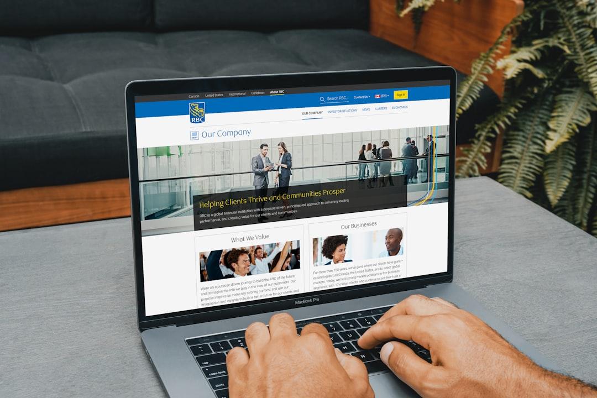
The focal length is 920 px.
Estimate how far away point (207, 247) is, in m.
0.933
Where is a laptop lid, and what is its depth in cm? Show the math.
Location: (288, 188)
Opposite edges: (133, 217), (453, 160)
Span in pixels = √((453 − 133)² + (217 − 160)²) = 325 px
Real span ≈ 33.5 cm
Distance from the camera = focal length × real span / span in pixels = 920 × 33.5 / 325 = 94.8 cm
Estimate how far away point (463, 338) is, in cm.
87.0
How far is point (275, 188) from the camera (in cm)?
94.8
